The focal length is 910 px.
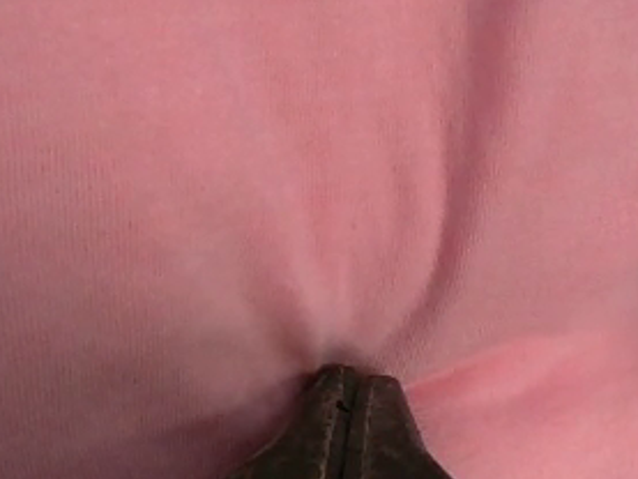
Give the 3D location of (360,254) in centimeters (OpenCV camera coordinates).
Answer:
(0.6, 0.2, 13.2)

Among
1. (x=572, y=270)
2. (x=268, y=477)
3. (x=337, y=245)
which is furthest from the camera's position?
(x=572, y=270)

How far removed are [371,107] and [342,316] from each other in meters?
0.03

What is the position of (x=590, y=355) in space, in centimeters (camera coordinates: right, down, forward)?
(5.2, 2.2, 16.9)

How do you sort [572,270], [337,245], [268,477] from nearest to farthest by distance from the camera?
[268,477] → [337,245] → [572,270]

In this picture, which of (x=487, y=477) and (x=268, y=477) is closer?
(x=268, y=477)

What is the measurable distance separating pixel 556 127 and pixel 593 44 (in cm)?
1.5

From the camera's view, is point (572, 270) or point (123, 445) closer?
point (123, 445)

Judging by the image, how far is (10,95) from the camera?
96mm

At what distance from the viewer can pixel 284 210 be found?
0.398 feet

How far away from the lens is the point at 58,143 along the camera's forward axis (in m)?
0.10

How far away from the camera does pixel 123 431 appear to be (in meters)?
0.11

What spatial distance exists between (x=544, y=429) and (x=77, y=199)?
0.334ft

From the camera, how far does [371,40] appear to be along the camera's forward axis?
0.411ft

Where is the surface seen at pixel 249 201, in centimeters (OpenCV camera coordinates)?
(-0.9, -0.5, 11.7)

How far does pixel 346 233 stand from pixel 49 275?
1.71 inches

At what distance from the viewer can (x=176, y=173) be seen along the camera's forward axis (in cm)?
11.0

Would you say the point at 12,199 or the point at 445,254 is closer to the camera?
the point at 12,199

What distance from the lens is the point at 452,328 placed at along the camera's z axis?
14.8cm

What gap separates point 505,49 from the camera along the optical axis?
5.43 inches

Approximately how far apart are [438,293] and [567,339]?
0.04 metres

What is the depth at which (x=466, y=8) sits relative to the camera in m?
0.13

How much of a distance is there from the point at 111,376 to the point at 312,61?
47mm
